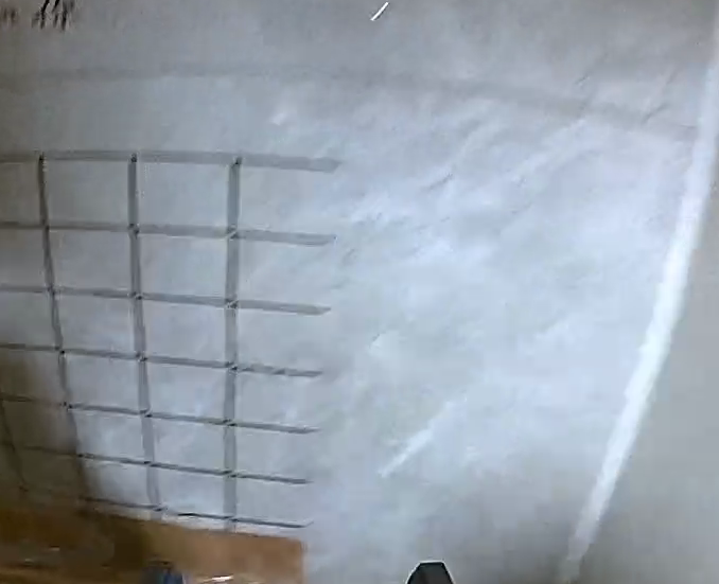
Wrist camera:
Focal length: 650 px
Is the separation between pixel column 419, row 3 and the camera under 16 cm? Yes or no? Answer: No.
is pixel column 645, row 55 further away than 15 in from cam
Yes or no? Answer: No.
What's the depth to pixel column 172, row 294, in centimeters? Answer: Roughly 26.7 cm.
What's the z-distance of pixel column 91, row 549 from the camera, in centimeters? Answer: Roughly 33.0 cm.
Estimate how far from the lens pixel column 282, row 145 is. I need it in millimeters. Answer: Roughly 241 mm.
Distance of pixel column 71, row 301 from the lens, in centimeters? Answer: Roughly 26.8 cm.
